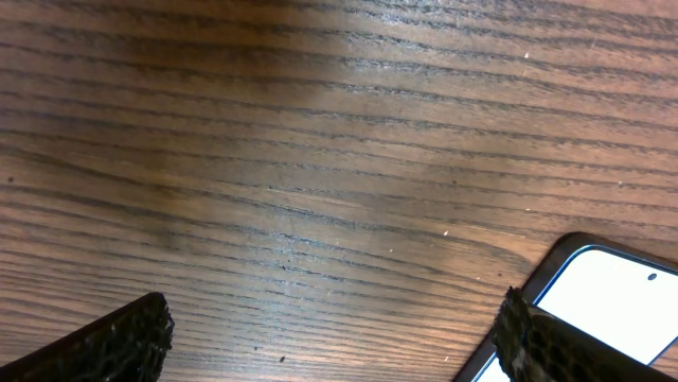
<question>Is the phone on the gripper's right or left side?</question>
<answer>The answer is right.</answer>
<question>What is the forward (approach-axis) distance from the jaw tips to the phone? (Unit: centimetres)</question>
<answer>Something like 2.7 centimeters.</answer>
